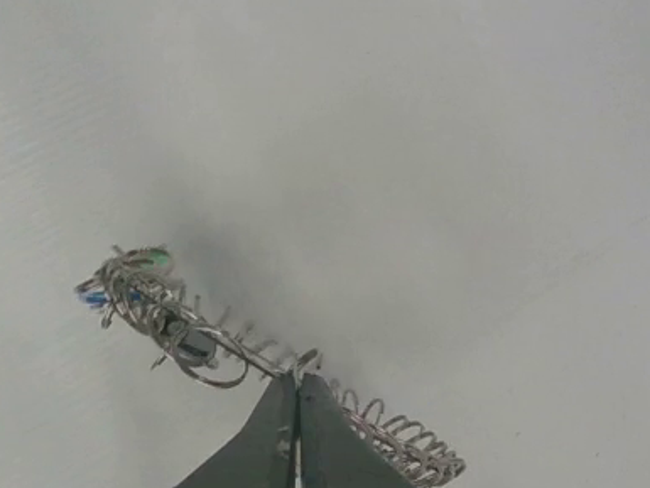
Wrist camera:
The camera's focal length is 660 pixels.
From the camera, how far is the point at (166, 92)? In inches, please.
13.1 in
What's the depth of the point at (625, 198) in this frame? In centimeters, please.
38.9 cm
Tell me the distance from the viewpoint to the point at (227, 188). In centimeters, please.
33.4 cm
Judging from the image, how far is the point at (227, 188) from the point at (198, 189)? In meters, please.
0.014 m
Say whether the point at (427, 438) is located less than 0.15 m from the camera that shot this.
No
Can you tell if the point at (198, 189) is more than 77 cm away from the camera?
No
